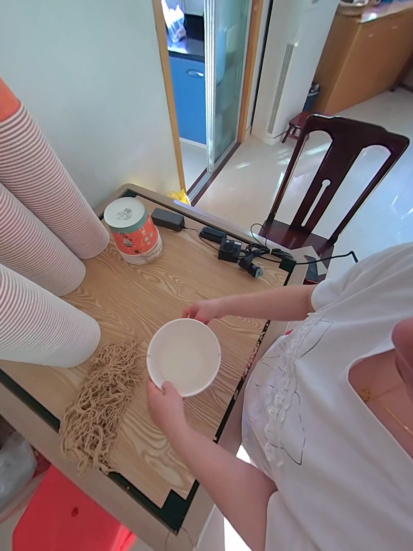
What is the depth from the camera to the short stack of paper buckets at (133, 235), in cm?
75.1
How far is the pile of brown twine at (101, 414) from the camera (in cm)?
57.9
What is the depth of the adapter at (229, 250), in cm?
80.9
